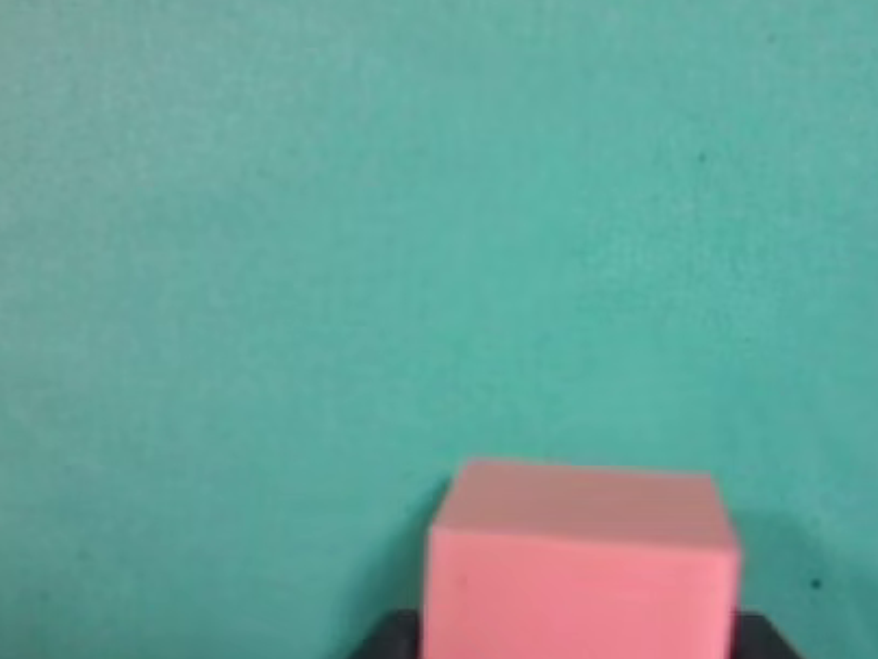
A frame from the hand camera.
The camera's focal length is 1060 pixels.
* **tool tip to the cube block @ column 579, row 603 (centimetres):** 1.4
